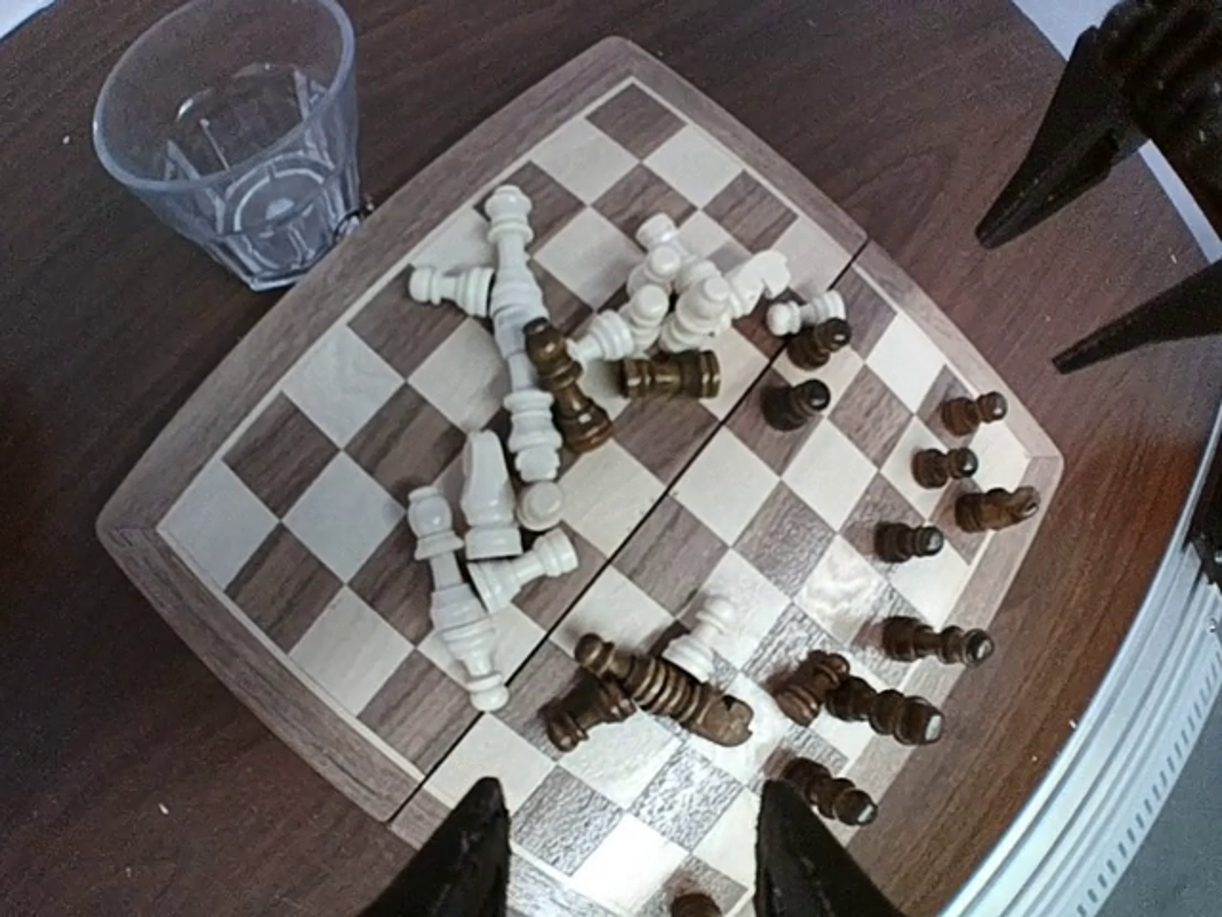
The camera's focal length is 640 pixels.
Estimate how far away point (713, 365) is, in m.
0.204
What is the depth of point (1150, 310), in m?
0.130
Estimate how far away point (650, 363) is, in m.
0.204
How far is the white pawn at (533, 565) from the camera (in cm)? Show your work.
Real span ≈ 3.0 cm
Edge pixels: (478, 589), (573, 549)
Apparent span = sqrt((573 - 478)^2 + (589 - 549)^2) = 103 px
Distance = focal length * real span / apparent span = 640 * 3.0 / 103 = 18.6 cm
